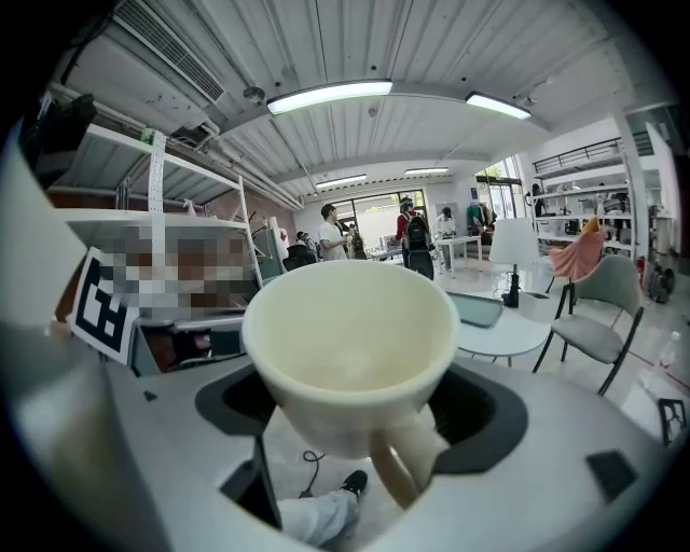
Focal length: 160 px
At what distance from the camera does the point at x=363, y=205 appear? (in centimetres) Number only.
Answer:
479.8
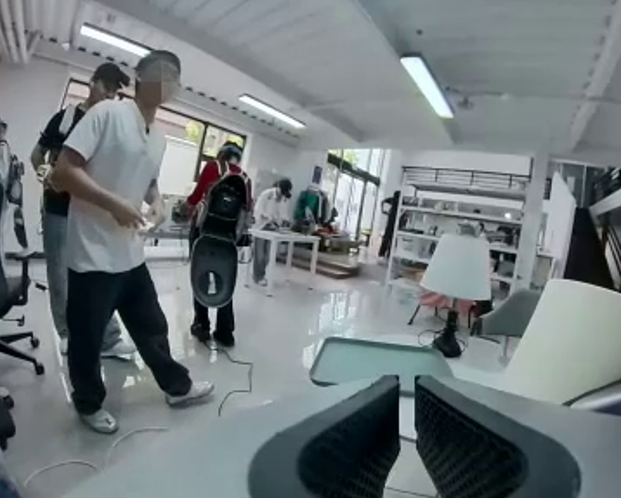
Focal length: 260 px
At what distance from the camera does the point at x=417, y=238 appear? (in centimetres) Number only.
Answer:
382.8
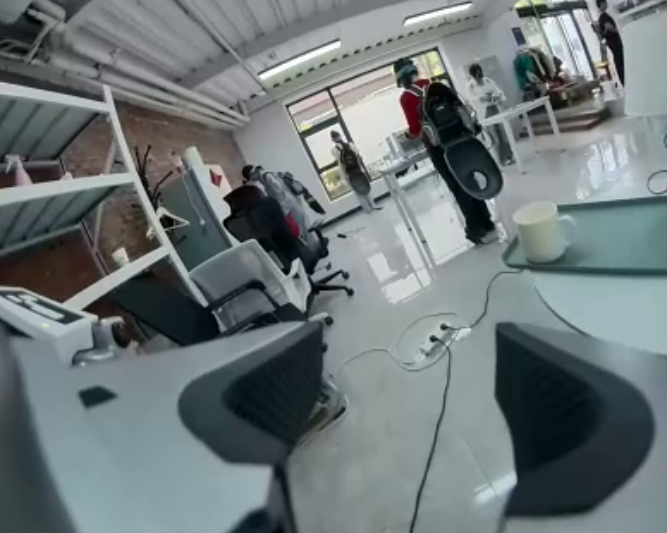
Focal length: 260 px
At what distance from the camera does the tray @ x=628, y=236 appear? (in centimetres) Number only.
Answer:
27.8
